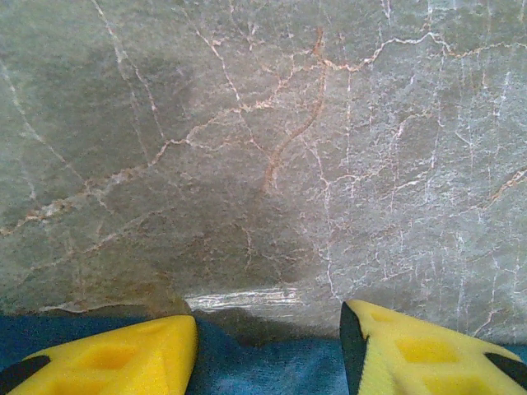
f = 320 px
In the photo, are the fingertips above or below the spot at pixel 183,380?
above
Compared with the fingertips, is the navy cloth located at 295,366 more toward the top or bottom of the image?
bottom
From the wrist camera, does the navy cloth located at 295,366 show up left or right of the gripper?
right
